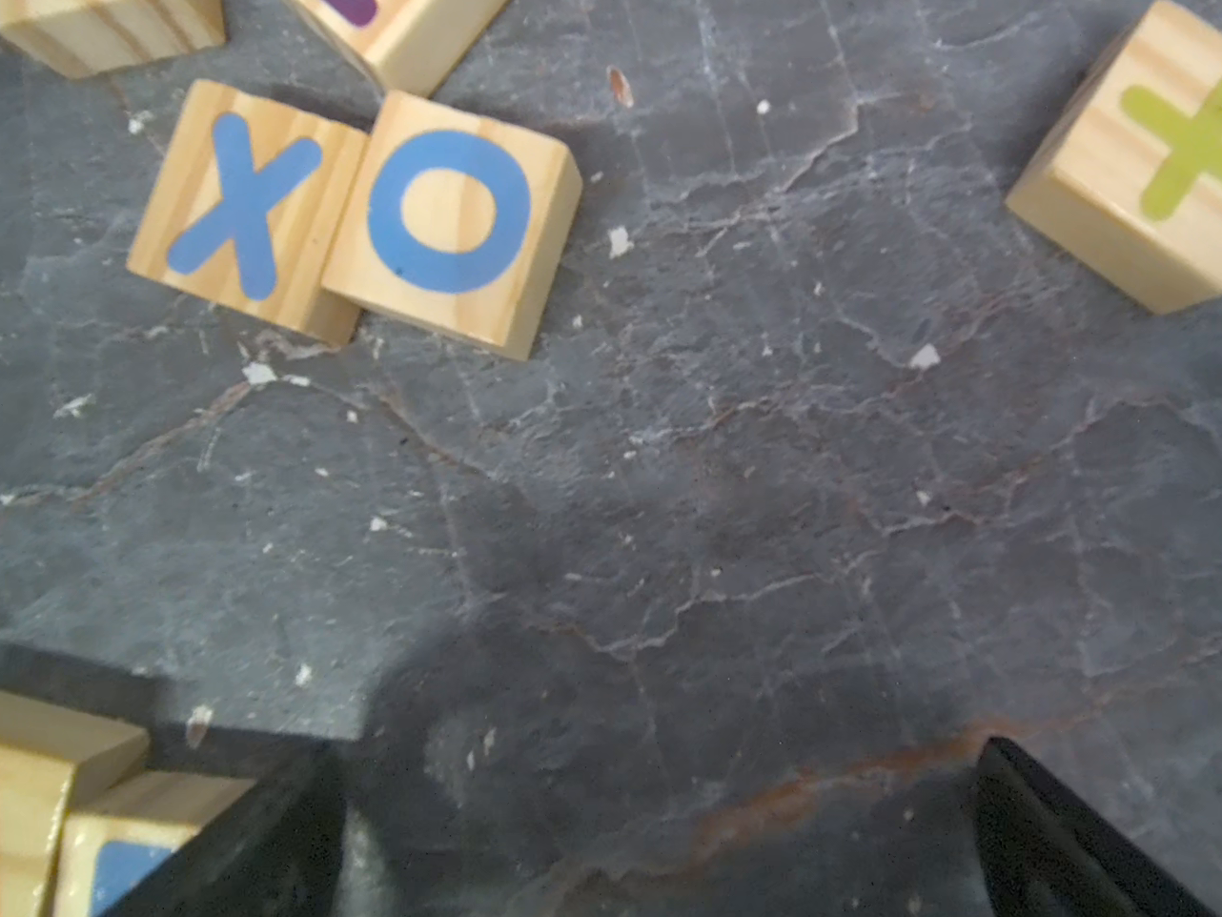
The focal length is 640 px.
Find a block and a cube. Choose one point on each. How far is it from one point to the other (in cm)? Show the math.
Block: at (1179, 153), depth: about 9.0 cm
Cube: at (467, 190), depth: about 9.5 cm
Difference in the image plane: about 10.2 cm
Depth difference = 9.5 - 9.0 = 0.5 cm
Total distance = sqrt(difference in the image plane^2 + depth difference^2) = sqrt(10.2^2 + 0.5^2) = 10.2 cm
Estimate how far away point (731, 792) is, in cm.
9.9
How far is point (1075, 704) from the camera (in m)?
0.098
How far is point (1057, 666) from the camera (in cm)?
9.9
